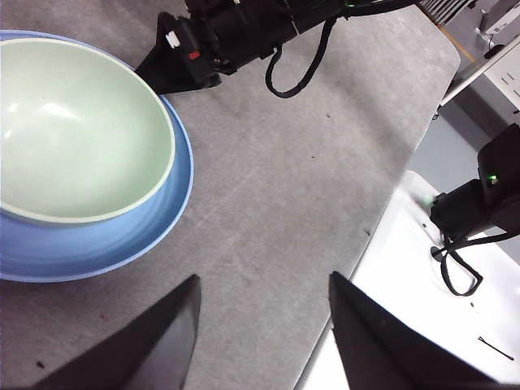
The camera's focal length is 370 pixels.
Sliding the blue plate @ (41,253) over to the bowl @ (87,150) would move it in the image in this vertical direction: up.
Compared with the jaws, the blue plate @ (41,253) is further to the left in the image.
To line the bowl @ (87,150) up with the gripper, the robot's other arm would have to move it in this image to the right.
